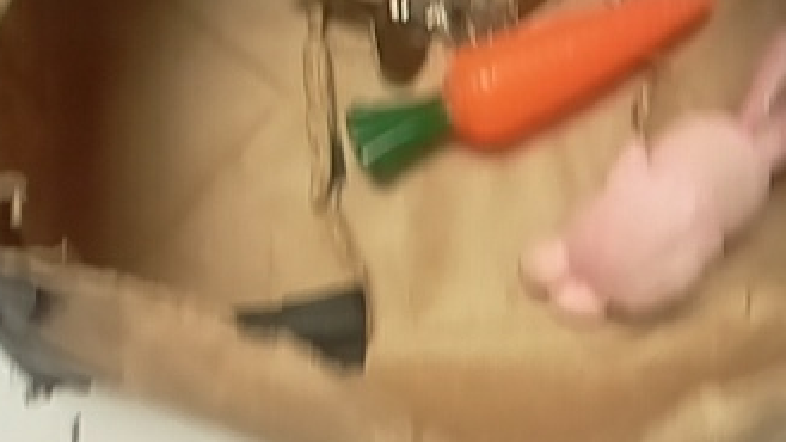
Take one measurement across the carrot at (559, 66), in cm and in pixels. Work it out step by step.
True span ≈ 12.9 cm
Edges: (357, 150), (712, 3)
Span in pixels = √((712 - 357)² + (150 - 3)²) = 384 px
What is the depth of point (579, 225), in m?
0.238
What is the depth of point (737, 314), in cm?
25.1
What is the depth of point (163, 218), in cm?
24.6
